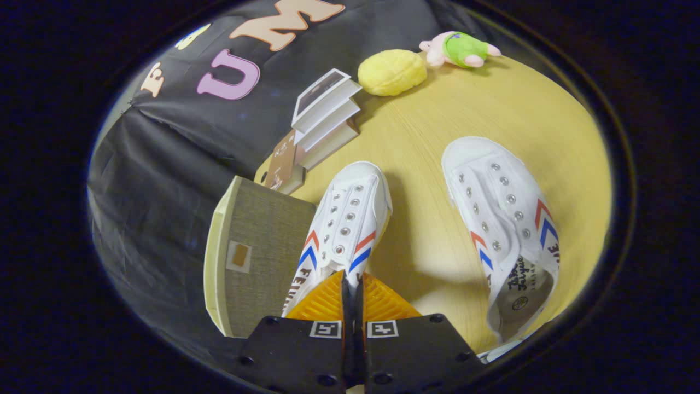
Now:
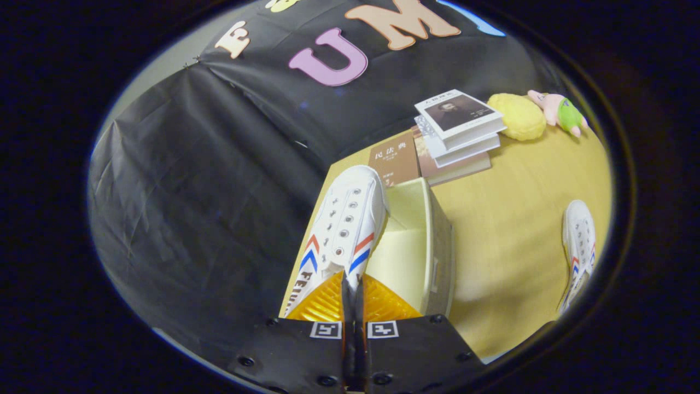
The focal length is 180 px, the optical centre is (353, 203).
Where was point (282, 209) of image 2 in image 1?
hidden
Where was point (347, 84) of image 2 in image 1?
[249, 94]
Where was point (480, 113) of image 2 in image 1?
[332, 84]
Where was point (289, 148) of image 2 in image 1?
[216, 165]
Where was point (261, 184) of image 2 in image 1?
[201, 204]
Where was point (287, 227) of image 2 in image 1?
hidden
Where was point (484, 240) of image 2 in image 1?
hidden
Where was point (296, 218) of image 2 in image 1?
hidden
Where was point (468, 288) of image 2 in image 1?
hidden
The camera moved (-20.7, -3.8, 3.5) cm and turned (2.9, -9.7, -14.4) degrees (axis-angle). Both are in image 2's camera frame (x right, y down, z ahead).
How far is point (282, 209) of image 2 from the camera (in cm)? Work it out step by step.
Match in image 1: hidden, so can't triangulate
Estimated depth ~ 83.1 cm
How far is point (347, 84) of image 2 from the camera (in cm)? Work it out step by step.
Match in image 1: (249, 94)
Lens distortion: too large to triangulate
Estimated depth ~ 63.6 cm
